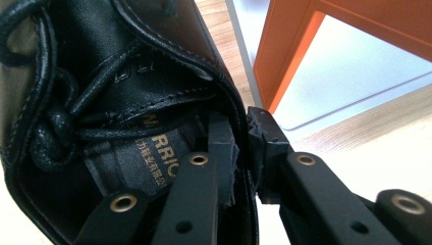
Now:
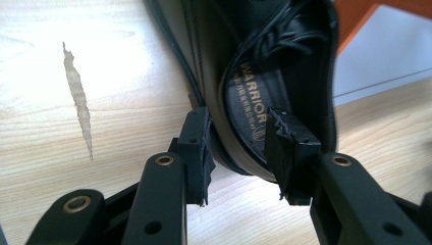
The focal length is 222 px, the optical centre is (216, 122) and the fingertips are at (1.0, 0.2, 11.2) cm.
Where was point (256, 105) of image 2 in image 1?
[170, 167]
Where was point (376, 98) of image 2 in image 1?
[375, 111]
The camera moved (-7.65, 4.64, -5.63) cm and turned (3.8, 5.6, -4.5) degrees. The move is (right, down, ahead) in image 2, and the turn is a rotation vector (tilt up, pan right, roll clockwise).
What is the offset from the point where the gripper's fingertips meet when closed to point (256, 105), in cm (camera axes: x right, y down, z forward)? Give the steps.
In image 1: (170, 167)
Lens distortion: small
Without the rotation = (170, 167) rotated by (-3.8, -5.6, 4.5) degrees = (142, 179)
Disparity in x = 142 − 256 = -114 px
Pixels from centre = 142 − 216 = -74 px
Depth = (focal length × move right − pixels from centre × move ahead) ÷ disparity = (222 × (-7.65) − (-74) × (-5.63)) ÷ (-114) = (-1698.3 − 416.62) ÷ (-114) = -2114.92 ÷ (-114) = 18.6 cm
Right of the camera = (x − centre x) × depth ÷ focal length = (256 − 216) × 18.6 ÷ 222 = 3.4 cm
Down from the camera = (y − centre y) × depth ÷ focal length = (105 − 122) × 18.6 ÷ 222 = -1.4 cm
From the fingertips = (right, down, depth) − fingertips = (3.4, -1.4, 18.6) − (1.0, 0.2, 11.2) = (2.4, -1.6, 7.4) cm
Would closing now pinch that exact spot? no
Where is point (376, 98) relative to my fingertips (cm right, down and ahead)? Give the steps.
In image 1: (375, 111)
Lens distortion: small
Without the rotation = (375, 111) rotated by (-3.8, -5.6, 4.5) degrees = (344, 137)
Disparity in y = 137 − 98 = 39 px
Pixels from centre = 137 − 122 = 15 px
Depth = (focal length × move down − pixels from centre × move ahead) ÷ disparity = (222 × 4.64 − 15 × (-5.63)) ÷ 39 = (1030.08 − (-84.45)) ÷ 39 = 1114.53 ÷ 39 = 28.6 cm
Right of the camera ≈ 20.9 cm
Down from the camera ≈ -3.1 cm
From the fingertips = (right, down, depth) − fingertips = (20.9, -3.1, 28.6) − (1.0, 0.2, 11.2) = (19.9, -3.3, 17.4) cm
Would closing now pinch that exact spot? no
